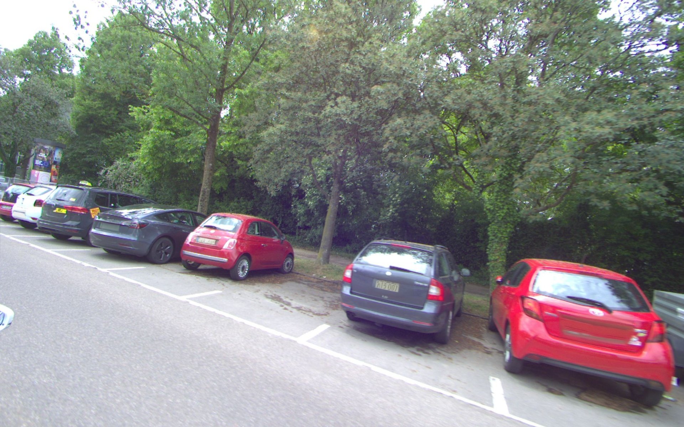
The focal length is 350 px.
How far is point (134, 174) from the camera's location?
2730 cm

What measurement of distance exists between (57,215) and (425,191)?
12297 mm

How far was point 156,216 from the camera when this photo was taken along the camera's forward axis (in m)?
8.84

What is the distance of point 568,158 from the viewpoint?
19.4 ft

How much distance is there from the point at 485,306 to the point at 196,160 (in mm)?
17132

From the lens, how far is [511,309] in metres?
4.87

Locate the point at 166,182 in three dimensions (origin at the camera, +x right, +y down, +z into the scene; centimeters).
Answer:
(-1165, -257, 2320)

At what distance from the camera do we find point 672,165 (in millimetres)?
5640

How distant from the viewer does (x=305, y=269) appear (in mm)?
10894

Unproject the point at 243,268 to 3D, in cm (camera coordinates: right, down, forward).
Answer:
(-231, 101, 814)

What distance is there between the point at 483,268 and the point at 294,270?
8050mm

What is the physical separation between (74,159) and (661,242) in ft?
124

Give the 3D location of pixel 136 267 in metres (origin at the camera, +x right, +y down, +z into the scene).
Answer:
(-4.66, 0.97, 7.92)

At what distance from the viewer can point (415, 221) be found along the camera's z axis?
16041mm

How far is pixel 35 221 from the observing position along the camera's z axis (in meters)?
10.9

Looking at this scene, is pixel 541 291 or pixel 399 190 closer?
pixel 541 291

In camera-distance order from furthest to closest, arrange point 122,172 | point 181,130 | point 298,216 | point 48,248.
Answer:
point 122,172, point 181,130, point 298,216, point 48,248

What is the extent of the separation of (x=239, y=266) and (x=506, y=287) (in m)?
5.55

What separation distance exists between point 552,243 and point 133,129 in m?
32.3

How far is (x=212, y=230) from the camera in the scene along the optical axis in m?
8.33

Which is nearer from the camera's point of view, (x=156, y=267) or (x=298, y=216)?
(x=156, y=267)

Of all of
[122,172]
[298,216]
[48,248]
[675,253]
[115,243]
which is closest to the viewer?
[115,243]

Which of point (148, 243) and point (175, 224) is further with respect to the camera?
point (175, 224)
